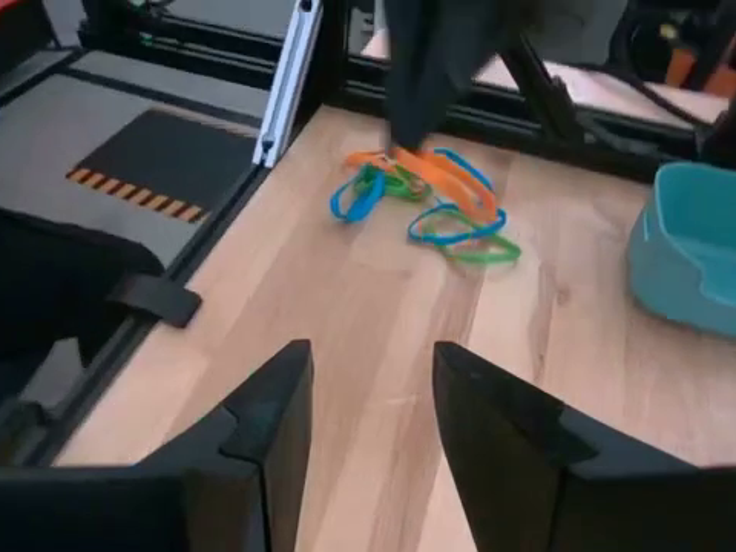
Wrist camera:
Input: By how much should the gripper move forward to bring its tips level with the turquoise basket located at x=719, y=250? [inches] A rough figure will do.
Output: 10 inches.
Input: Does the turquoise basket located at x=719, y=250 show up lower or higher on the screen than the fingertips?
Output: Higher.
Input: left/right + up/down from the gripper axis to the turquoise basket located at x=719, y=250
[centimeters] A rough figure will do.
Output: Right by 28 centimeters / down by 5 centimeters.
